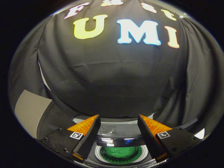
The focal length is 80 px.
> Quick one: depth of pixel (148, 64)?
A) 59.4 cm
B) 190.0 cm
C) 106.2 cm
A)
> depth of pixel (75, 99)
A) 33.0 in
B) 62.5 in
A)
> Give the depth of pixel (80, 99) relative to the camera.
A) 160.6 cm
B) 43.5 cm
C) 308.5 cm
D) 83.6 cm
D)
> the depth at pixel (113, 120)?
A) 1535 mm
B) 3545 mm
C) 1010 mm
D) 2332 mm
C)
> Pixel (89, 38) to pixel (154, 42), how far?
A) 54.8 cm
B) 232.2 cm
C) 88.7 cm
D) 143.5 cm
A)
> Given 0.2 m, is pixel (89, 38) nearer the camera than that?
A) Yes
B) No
B)
